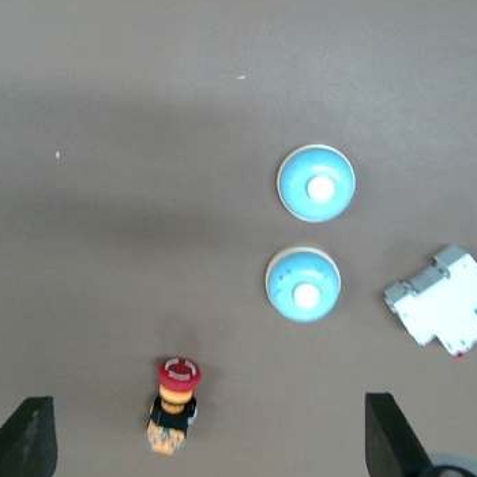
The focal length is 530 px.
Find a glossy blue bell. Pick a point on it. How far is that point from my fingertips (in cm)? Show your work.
Where the fingertips would meet: pixel (209, 404), depth ≈ 16.4 cm
Glossy blue bell: pixel (315, 176), depth ≈ 41.9 cm
Forward = object depth − fingertip depth = 41.9 − 16.4 = 25.5 cm
Right of the fingertips ≈ 6.7 cm
Down from the fingertips ≈ -8.8 cm
Distance = √(forward² + right² + down²) = √(25.5² + 6.7² + (-8.8)²) = 27.8 cm
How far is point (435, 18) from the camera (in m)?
0.42
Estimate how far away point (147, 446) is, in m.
0.49
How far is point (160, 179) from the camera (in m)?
0.45
